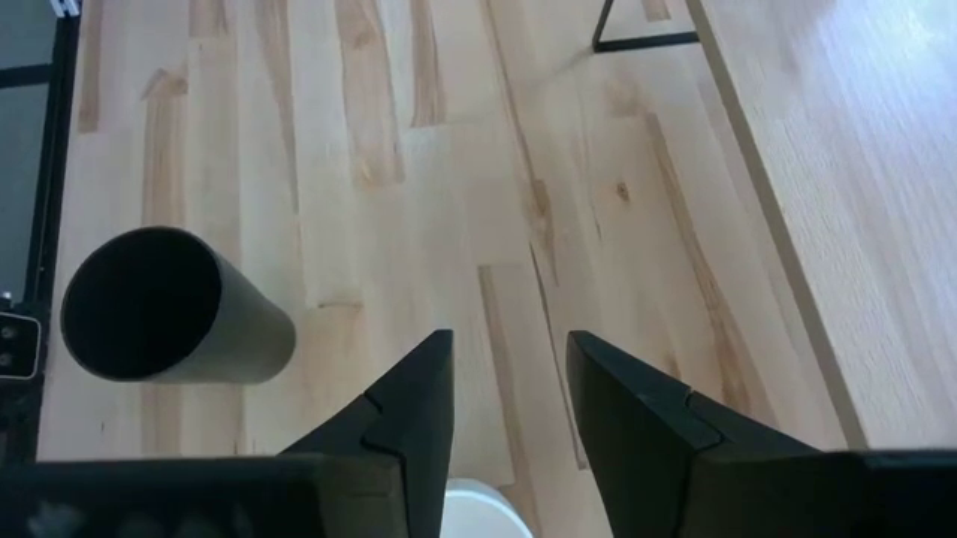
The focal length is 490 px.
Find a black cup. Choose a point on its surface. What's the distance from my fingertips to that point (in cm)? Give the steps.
Where the fingertips would meet: at (523, 352), depth ≈ 10.9 cm
Black cup: at (168, 320), depth ≈ 29.1 cm
Ahead = object depth - fingertip depth = 29.1 - 10.9 = 18.2 cm
Right of the fingertips ≈ -19.6 cm
Down from the fingertips ≈ 1.2 cm
Total distance = √(ahead² + right² + down²) = √(18.2² + (-19.6)² + 1.2²) = 26.8 cm
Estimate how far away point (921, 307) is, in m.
0.216
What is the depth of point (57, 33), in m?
0.442
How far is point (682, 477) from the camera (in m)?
0.063
